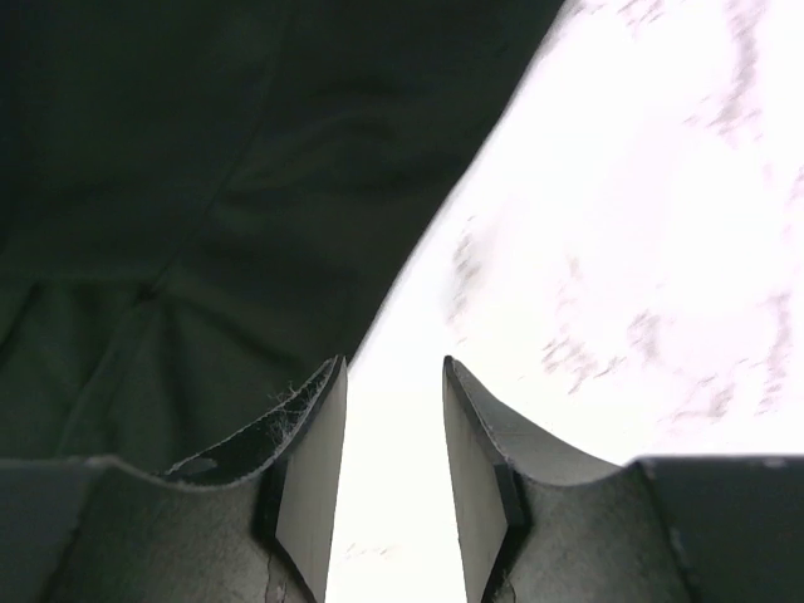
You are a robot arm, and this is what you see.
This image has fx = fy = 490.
Prompt: Tell me whether the black cloth at 228,172 is left or right of the end effector.
Response: left

Prompt: Distance from the jaw tips to the black cloth at 228,172 along the approach axis?
Response: around 0.113 meters

